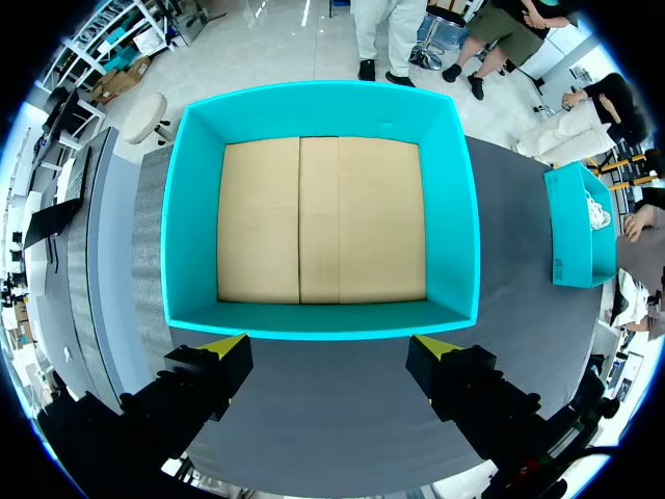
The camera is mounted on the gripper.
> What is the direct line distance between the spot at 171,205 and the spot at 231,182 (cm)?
Looks like 14.2 cm.
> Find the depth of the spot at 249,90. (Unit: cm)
Depth: 20.8 cm.
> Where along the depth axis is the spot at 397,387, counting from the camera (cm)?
Roughly 34.7 cm.
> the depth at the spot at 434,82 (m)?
About 1.038 m from the camera.
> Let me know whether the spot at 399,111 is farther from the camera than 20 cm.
yes
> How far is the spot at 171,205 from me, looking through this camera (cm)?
21.6 cm.
